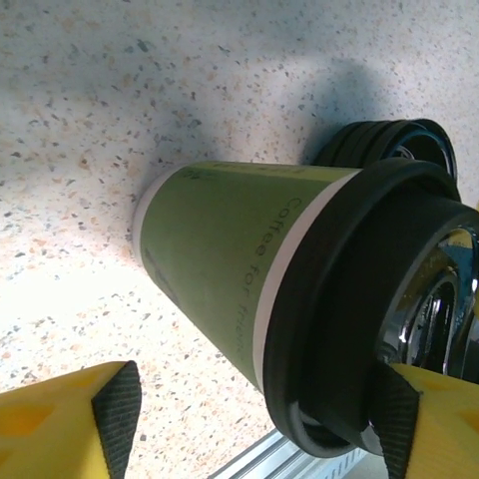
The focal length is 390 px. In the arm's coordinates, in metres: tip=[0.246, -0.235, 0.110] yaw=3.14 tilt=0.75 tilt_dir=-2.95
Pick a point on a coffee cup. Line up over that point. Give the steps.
Coffee cup: pixel (231, 259)
Going straight down, the gripper lands at: (255, 381)
Error right in the picture ≈ 0.008 m (measured parallel to the ground, though from here the point appears left of the landing spot)
Error up in the picture ≈ 0.023 m
Picture right, in the arm's axes = (cos(yaw), sin(yaw)) = (cos(3.14), sin(3.14)) = (-1.000, 0.002)
Picture up, in the arm's axes = (-sin(yaw), cos(yaw)) = (-0.002, -1.000)
Move = error right · picture right + error up · picture up = 0.008 · (-1.000, 0.002) + 0.023 · (-0.002, -1.000) = (-0.008, -0.023) m
New position = tip + move = (0.246, -0.235) + (-0.008, -0.023) = (0.238, -0.258) m
Distance to move = √((-0.008)² + (-0.023)²) = 0.024 m
Lined up already (within 0.02 m)? 0.024 ≥ 0.02, so no
